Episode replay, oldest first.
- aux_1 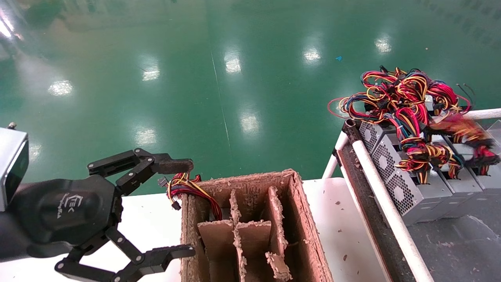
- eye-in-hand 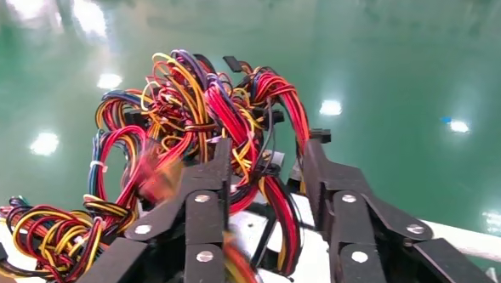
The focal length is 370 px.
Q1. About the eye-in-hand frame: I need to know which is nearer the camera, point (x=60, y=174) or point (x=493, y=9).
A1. point (x=60, y=174)

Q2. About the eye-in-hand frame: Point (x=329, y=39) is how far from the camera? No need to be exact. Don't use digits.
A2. three hundred nine centimetres

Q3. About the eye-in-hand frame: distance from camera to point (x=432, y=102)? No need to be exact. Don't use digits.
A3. two hundred thirty-six centimetres

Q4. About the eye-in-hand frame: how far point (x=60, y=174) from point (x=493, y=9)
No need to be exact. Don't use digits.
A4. four hundred thirteen centimetres

